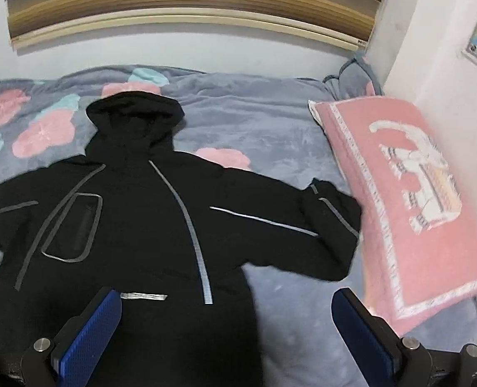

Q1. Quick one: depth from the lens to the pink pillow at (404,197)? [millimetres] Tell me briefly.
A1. 506 millimetres, roughly.

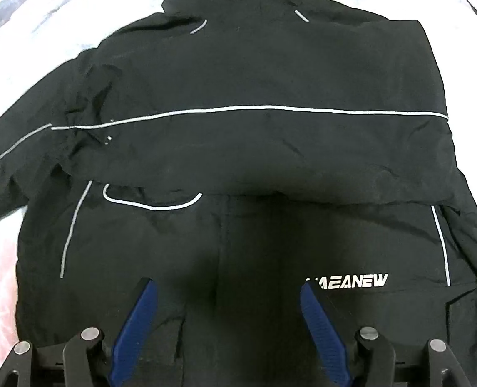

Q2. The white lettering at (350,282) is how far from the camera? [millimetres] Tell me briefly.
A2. 176 millimetres from the camera.

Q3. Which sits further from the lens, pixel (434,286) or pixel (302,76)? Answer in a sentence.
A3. The farther one is pixel (302,76).

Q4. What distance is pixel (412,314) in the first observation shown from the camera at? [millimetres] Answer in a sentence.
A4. I'd estimate 377 millimetres.

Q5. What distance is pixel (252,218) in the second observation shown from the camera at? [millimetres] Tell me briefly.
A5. Maybe 204 millimetres.

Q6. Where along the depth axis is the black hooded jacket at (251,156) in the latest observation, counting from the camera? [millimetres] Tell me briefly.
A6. 209 millimetres or so.

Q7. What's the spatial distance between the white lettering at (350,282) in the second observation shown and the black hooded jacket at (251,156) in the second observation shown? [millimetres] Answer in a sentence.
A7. They're about 128 millimetres apart.

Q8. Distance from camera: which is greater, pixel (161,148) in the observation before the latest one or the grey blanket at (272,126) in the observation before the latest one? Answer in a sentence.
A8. The grey blanket at (272,126) in the observation before the latest one is more distant.

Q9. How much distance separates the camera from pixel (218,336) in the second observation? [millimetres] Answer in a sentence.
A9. That's 174 millimetres.

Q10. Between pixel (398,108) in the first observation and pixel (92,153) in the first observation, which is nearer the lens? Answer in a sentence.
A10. Pixel (92,153) in the first observation is in front.

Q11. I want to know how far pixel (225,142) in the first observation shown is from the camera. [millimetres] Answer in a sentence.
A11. Its depth is about 651 millimetres.

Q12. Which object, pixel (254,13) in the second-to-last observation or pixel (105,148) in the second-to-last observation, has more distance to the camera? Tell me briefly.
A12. Farther: pixel (254,13) in the second-to-last observation

